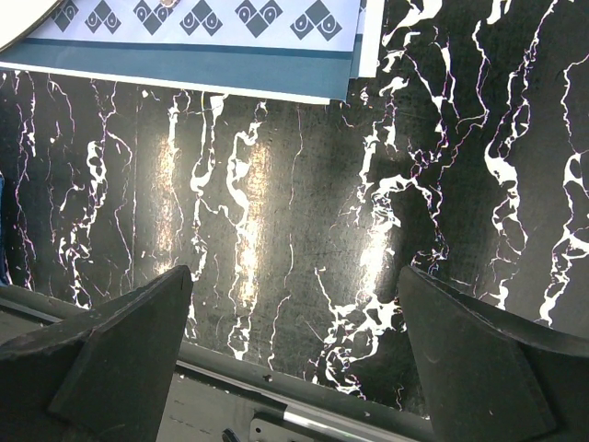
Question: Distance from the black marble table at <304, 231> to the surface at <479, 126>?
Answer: 165 mm

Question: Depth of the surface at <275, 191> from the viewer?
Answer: 330 mm

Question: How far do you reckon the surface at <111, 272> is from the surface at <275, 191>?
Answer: 225 mm

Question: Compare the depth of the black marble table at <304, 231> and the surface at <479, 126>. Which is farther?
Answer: the black marble table at <304, 231>

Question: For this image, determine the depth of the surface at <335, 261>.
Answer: 327 mm

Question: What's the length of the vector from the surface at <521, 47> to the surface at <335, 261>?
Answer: 215 mm

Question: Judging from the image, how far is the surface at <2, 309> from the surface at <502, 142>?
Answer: 619 mm

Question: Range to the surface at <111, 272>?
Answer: 409 mm

